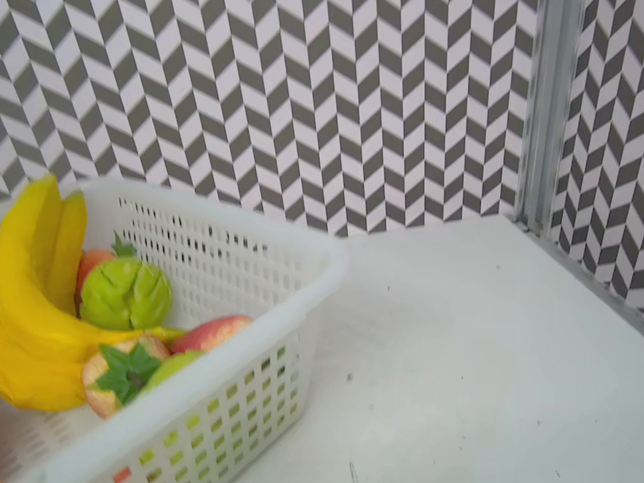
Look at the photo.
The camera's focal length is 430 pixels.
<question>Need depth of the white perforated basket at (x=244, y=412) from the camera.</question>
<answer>Depth: 20.4 cm.</answer>
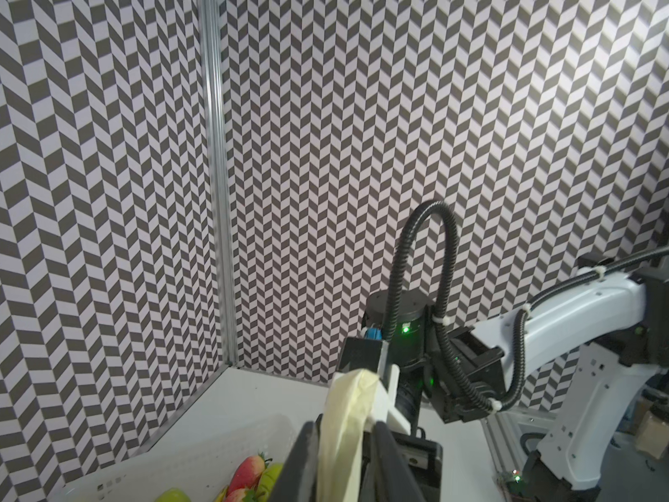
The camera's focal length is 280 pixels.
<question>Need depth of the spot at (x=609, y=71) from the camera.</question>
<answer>Depth: 54.6 cm.</answer>
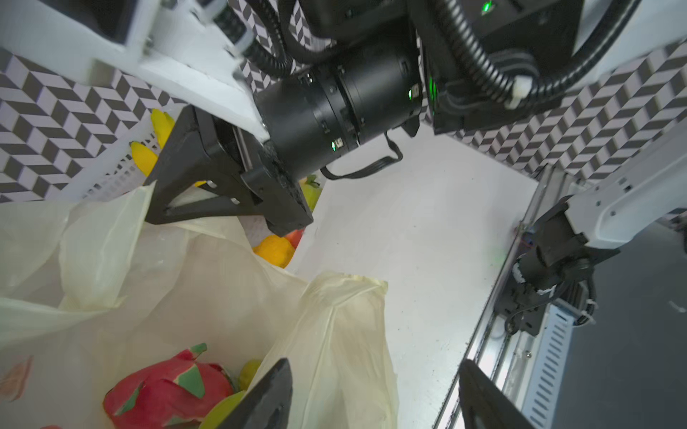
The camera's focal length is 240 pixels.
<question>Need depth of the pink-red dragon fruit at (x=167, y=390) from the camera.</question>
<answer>Depth: 24.0 cm.</answer>
